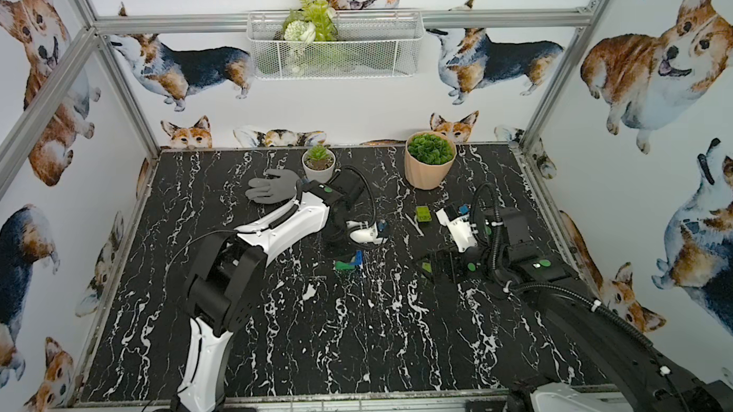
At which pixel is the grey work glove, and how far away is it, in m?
(271, 189), 1.097 m
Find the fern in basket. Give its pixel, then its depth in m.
(311, 31), 0.834 m
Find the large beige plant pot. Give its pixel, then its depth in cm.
(430, 155), 106.7 cm
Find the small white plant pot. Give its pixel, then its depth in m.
(318, 163), 1.095 m
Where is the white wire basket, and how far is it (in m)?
(369, 42), 0.859 m
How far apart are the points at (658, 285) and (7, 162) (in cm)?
124.0
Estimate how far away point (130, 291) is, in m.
0.943
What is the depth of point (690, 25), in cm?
73.2
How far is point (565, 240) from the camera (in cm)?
107.5
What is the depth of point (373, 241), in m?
0.845
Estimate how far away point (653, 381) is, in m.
0.431
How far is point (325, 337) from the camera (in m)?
0.871
